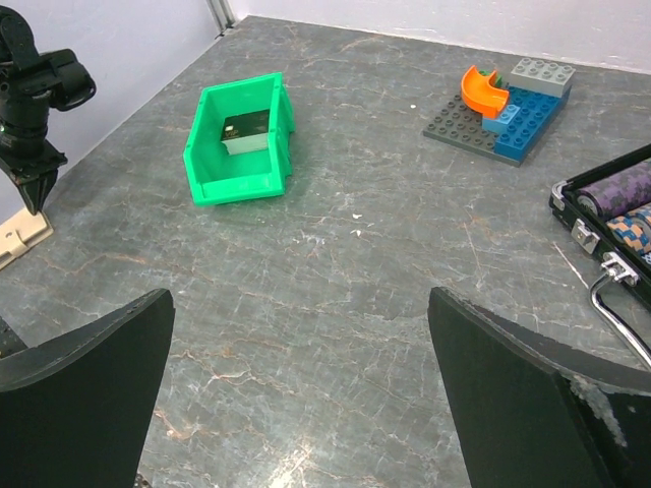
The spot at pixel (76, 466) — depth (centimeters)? 8.4 centimeters
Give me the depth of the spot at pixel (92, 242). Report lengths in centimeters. 60.0 centimeters
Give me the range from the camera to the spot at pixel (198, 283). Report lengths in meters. 0.518 meters
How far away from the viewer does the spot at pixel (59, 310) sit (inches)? 21.2 inches
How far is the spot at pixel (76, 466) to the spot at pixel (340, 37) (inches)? 31.3 inches
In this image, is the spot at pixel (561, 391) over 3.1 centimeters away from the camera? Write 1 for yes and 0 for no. 1
